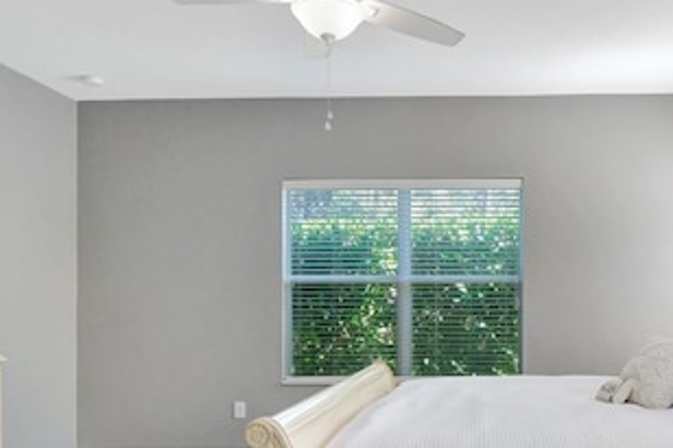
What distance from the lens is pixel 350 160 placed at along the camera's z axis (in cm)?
482

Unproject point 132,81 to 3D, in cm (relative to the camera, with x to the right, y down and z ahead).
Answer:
(-127, -89, 477)

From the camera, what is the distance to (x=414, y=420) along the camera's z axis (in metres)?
1.98

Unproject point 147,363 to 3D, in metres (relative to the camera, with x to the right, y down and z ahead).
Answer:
(-1.33, 1.04, 4.95)

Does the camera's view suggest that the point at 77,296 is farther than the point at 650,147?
Yes

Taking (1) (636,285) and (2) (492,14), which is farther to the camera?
(1) (636,285)

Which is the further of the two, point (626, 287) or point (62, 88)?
point (62, 88)

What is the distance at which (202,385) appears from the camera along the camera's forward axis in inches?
191

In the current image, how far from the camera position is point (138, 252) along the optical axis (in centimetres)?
508

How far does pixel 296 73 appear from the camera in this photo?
442cm

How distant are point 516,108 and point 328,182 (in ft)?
4.74

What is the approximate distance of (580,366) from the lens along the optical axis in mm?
4255

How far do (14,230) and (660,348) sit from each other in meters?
3.98

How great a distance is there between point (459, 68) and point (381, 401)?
2.41 metres

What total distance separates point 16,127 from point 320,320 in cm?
225

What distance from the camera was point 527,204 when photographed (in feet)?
14.7

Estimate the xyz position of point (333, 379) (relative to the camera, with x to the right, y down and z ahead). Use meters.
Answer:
(-0.01, 1.13, 4.64)

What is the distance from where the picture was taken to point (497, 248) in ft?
15.0

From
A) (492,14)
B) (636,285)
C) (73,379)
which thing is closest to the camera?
(492,14)

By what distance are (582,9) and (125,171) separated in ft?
11.2

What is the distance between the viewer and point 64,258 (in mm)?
5047

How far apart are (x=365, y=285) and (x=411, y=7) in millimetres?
2080

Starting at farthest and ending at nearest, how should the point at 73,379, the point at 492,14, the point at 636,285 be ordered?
1. the point at 73,379
2. the point at 636,285
3. the point at 492,14
